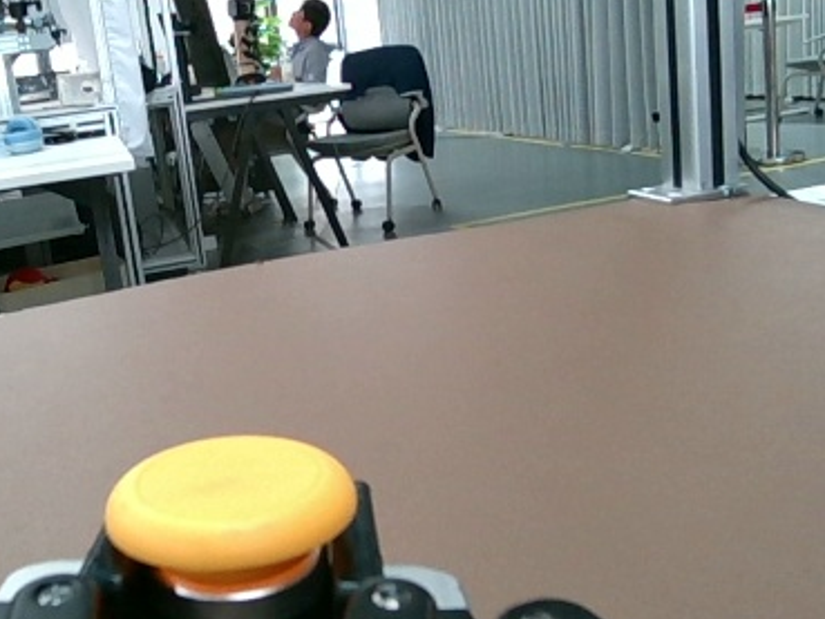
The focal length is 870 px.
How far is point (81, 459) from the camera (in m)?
0.33
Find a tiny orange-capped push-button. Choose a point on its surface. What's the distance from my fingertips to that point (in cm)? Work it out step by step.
Where the fingertips would meet: pixel (245, 562), depth ≈ 16.4 cm
Tiny orange-capped push-button: pixel (231, 515), depth ≈ 12.3 cm
Ahead = object depth − fingertip depth = 12.3 − 16.4 = -4.1 cm
Right of the fingertips ≈ 0.1 cm
Down from the fingertips ≈ -2.2 cm
Straight-line distance = √(ahead² + right² + down²) = √((-4.1)² + 0.1² + (-2.2)²) = 4.7 cm
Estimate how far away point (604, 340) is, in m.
0.39
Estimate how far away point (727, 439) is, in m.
0.29
